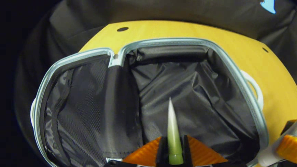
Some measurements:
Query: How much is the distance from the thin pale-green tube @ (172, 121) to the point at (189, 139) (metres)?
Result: 0.046
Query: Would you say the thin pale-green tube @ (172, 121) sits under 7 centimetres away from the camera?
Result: no
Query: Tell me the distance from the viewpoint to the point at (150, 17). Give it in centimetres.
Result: 48.4
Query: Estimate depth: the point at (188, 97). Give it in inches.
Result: 8.1
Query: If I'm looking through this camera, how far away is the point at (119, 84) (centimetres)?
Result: 17.0
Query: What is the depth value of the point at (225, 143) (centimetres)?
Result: 13.0
